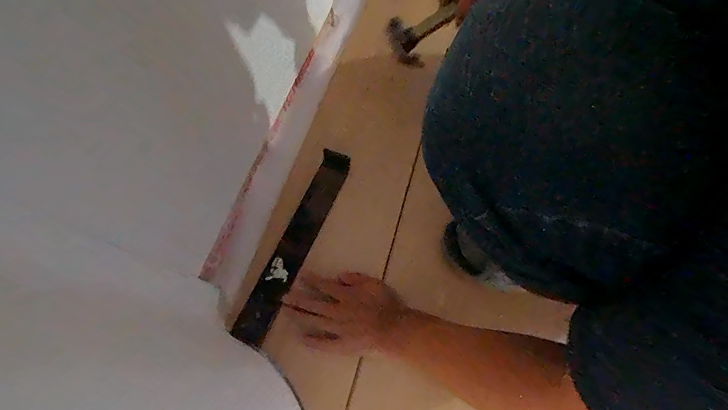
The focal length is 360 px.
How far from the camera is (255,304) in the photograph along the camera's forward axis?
1.794 feet

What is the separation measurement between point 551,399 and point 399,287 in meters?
0.262

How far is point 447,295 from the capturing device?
52.7 centimetres

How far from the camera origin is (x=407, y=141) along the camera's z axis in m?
0.638

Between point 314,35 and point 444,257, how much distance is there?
0.482 metres

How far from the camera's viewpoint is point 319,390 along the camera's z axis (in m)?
0.505

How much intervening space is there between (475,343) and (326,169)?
14.49 inches

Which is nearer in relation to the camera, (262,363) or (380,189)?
(262,363)

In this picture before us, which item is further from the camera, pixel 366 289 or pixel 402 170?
pixel 402 170

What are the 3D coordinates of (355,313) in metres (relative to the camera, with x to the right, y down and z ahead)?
(-0.012, 0.158, 0.530)

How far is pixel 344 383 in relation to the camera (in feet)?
1.655

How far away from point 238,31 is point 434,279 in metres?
0.437

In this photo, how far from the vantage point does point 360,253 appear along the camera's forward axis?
57.6cm

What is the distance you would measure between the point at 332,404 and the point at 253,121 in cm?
42.9

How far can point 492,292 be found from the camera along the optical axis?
0.509 metres

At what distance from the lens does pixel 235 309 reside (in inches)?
21.31

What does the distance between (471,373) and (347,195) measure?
34.3 cm

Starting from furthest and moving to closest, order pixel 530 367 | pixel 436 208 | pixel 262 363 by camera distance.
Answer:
pixel 436 208, pixel 262 363, pixel 530 367

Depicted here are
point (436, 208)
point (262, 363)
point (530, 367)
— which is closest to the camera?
point (530, 367)

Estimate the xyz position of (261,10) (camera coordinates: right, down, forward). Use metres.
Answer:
(-0.147, -0.278, 0.519)

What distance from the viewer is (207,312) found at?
0.527 metres

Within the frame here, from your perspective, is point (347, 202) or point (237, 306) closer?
point (237, 306)

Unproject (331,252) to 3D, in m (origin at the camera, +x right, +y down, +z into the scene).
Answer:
(-0.052, 0.076, 0.579)
